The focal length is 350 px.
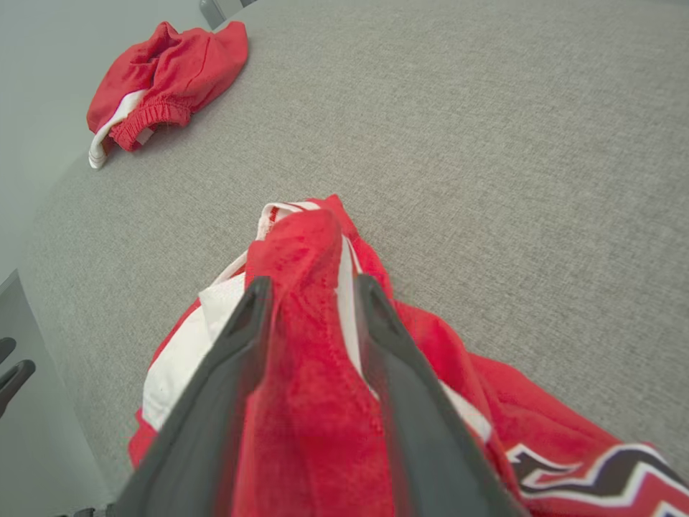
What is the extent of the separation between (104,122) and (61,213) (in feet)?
0.35

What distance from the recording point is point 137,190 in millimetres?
302

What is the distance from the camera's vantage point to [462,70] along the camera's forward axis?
0.25 metres

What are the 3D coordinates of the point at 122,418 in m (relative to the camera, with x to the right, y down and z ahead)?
(-0.144, 0.105, 0.213)

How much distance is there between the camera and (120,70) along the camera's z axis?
32.0 centimetres

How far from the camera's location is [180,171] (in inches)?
11.48

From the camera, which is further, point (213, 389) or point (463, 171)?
point (463, 171)

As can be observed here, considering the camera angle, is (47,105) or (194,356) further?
(47,105)

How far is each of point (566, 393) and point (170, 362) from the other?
17.8 centimetres

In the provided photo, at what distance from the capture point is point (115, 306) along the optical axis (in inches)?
9.87

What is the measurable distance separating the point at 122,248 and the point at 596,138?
0.33 meters

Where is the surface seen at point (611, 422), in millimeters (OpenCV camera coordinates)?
(96, 59, 136)

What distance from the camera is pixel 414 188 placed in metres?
0.21

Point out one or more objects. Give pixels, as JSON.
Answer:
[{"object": "garment", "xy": [300, 402]}]

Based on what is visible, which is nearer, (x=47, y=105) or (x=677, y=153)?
(x=677, y=153)

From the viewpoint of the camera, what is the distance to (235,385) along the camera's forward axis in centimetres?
7.3

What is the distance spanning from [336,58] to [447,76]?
0.10 m

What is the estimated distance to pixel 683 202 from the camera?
16.7 centimetres
